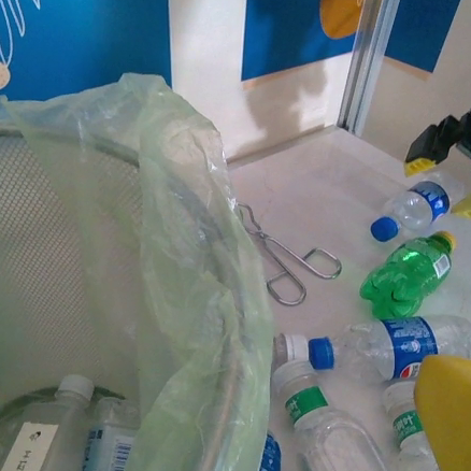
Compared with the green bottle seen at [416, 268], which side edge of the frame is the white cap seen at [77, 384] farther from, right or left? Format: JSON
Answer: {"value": "right"}
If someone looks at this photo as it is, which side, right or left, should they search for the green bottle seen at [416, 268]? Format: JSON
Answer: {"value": "right"}
